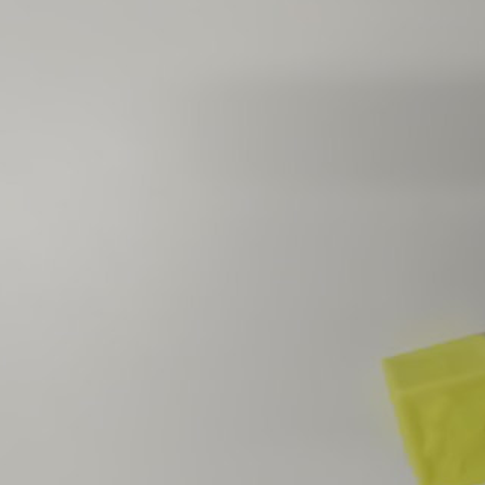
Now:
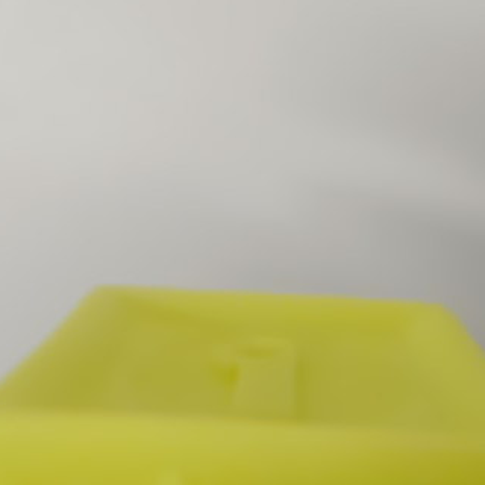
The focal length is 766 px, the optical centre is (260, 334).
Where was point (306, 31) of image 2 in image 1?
[432, 242]
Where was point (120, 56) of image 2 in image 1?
[319, 296]
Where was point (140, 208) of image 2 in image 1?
[356, 382]
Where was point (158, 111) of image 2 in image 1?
[351, 320]
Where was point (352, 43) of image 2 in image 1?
[464, 239]
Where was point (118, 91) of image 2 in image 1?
[323, 317]
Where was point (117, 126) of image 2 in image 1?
[328, 338]
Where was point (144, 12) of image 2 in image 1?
[327, 266]
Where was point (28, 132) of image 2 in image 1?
[273, 359]
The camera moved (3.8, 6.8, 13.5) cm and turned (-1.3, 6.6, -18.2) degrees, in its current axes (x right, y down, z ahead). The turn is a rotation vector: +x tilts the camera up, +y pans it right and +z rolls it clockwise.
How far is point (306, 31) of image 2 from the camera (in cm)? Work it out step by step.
Same point in image 1: (432, 242)
Lens distortion: small
Corrected for the turn = (432, 242) rotated by (1.3, -6.6, 18.2) degrees = (365, 270)
Disparity in y = 270 - 31 = 239 px
Pixels from centre = 270 - 334 = -64 px
Depth = (focal length × move down - pixels from centre × move ahead) / disparity = (766 × 6.8 - (-64) × 13.5) / 239 = (5208.8 - (-864)) / 239 = 6072.8 / 239 = 25.4 cm
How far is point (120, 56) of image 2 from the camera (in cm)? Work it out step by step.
Same point in image 1: (319, 296)
Lens distortion: small
Corrected for the turn = (319, 296) rotated by (1.3, -6.6, 18.2) degrees = (244, 285)
Disparity in y = 285 - 56 = 229 px
Pixels from centre = 285 - 334 = -49 px
Depth = (focal length × move down - pixels from centre × move ahead) / disparity = (766 × 6.8 - (-49) × 13.5) / 229 = (5208.8 - (-661.5)) / 229 = 5870.3 / 229 = 25.6 cm
